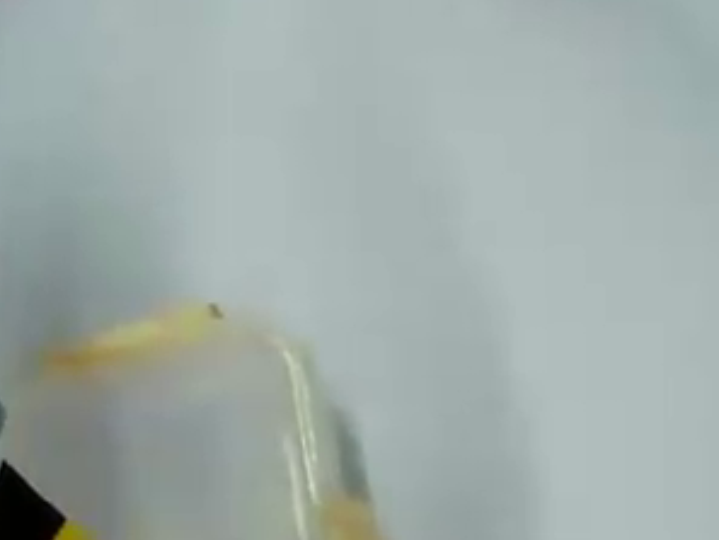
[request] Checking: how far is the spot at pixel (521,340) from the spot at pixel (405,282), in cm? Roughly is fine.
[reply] 5 centimeters.
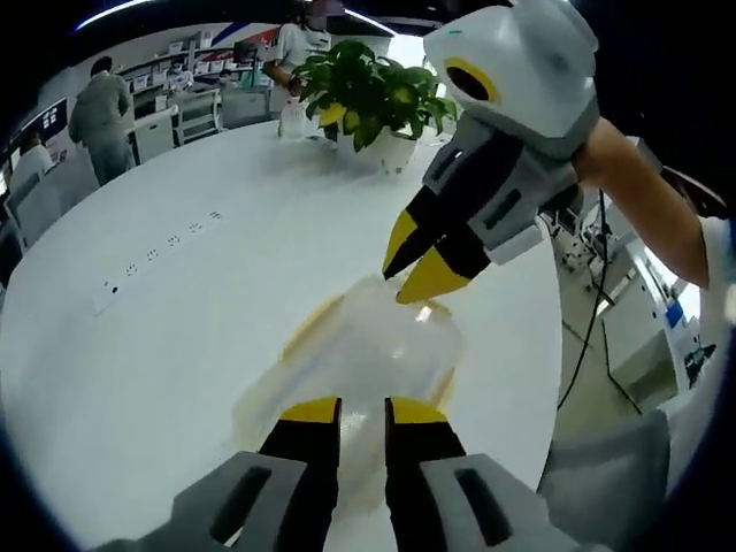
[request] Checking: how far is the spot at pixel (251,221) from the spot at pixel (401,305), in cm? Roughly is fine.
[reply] 26 centimeters.
